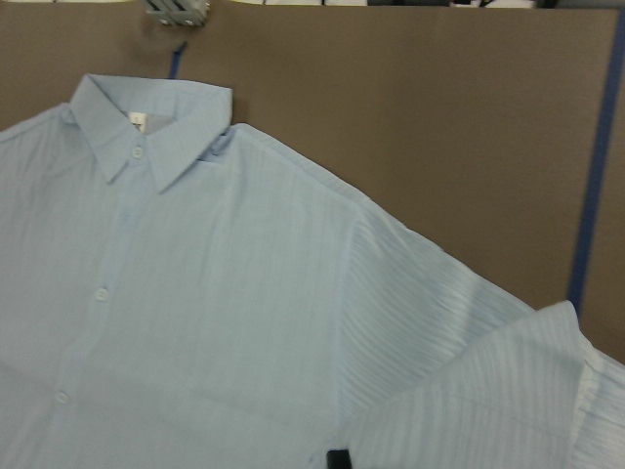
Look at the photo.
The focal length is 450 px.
1. Point column 61, row 328 closer than 90 centimetres to the lens?
yep
2. Point column 316, row 286 closer than 70 centimetres to the lens?
yep
3. Point column 515, row 147 closer than 70 centimetres to the lens?
yep
4. Point column 426, row 97 closer than 20 centimetres to the lens?
nope
5. Point column 292, row 400 closer than 10 centimetres to the lens?
nope
6. Point column 98, row 345 closer than 20 centimetres to the lens?
nope
7. Tell me the distance from the camera to point column 587, row 206. [cm]
approximately 32.3 centimetres
